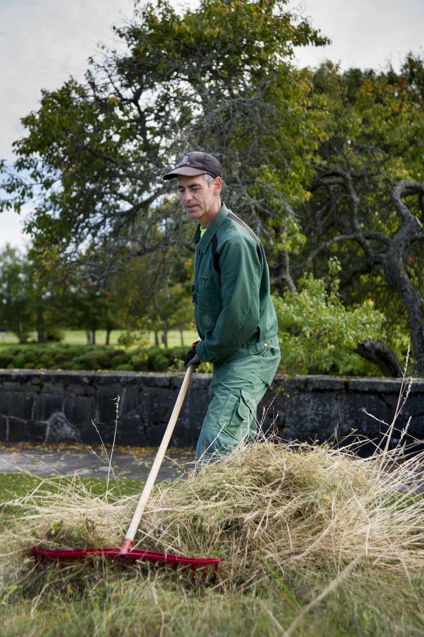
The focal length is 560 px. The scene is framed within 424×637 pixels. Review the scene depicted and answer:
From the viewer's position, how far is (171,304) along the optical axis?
49.0ft

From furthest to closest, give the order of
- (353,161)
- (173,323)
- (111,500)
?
1. (173,323)
2. (353,161)
3. (111,500)

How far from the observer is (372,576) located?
7.20 feet

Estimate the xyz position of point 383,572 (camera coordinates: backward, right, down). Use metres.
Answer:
(-2.24, 0.69, 1.02)

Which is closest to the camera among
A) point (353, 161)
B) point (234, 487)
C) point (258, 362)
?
point (234, 487)

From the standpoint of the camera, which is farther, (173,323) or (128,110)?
(173,323)

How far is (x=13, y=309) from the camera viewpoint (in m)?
28.2

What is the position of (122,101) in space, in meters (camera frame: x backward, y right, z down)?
(-7.82, -1.25, -3.03)

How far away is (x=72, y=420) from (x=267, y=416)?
2.28 metres

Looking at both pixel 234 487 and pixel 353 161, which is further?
pixel 353 161

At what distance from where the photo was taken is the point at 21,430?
21.4 ft

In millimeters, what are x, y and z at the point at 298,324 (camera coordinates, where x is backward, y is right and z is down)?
(-5629, 872, 65)

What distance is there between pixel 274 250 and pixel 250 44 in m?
2.71

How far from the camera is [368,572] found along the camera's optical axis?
2230 millimetres

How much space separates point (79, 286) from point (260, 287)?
282 inches

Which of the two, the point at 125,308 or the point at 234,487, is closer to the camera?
the point at 234,487

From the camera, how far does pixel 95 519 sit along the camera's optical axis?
231cm

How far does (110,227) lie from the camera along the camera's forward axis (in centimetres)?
803

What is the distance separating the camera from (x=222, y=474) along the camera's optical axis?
8.12 ft

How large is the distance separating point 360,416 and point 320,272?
5.21 meters

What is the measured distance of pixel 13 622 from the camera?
1.95 meters

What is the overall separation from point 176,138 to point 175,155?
20 centimetres

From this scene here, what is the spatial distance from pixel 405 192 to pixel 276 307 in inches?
198
